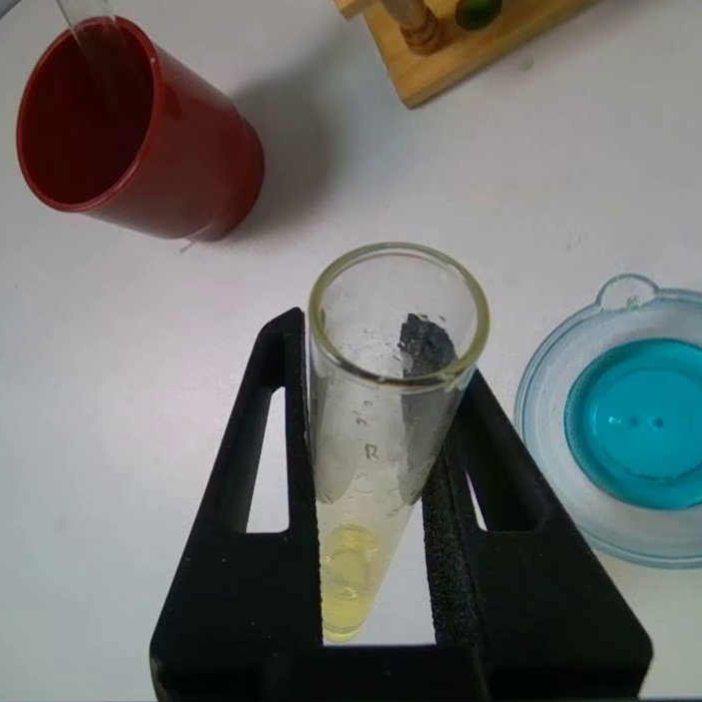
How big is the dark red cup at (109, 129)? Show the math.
Real size ~ 11.2 cm
Edges: (34, 70), (234, 227)
Apparent size = sqrt((234 - 34)**2 + (227 - 70)**2) = 254 px
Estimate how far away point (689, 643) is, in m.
0.23
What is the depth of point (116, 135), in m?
0.32
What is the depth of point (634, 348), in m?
0.24
